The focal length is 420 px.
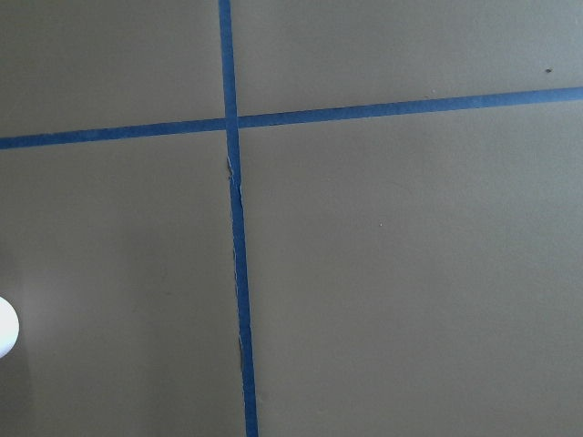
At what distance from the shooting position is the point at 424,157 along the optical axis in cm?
34.0

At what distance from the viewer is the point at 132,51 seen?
35.5cm

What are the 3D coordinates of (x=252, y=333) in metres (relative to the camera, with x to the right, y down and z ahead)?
(-0.033, 0.096, 0.346)

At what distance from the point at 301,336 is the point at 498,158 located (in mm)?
214

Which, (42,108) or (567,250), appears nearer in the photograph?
(567,250)

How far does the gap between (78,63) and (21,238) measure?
6.18 inches

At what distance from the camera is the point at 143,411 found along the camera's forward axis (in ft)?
1.15

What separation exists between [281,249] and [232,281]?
4.9 cm

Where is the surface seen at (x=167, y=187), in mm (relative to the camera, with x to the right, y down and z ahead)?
(-105, -25, 352)

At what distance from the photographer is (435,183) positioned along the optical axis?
34.0cm

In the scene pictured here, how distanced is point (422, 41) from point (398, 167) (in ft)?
0.34

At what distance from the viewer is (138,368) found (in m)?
0.35

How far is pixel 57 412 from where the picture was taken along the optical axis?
35.5cm

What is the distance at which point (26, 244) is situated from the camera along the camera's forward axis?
1.176ft

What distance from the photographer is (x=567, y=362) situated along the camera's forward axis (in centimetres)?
33.2

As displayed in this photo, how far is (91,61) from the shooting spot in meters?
0.36

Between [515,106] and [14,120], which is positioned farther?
[14,120]

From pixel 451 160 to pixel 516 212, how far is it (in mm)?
66

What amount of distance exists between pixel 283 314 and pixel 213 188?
0.12m

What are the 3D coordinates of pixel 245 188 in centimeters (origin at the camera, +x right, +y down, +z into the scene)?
(-3.9, -2.4, 34.8)

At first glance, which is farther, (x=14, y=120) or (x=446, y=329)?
(x=14, y=120)
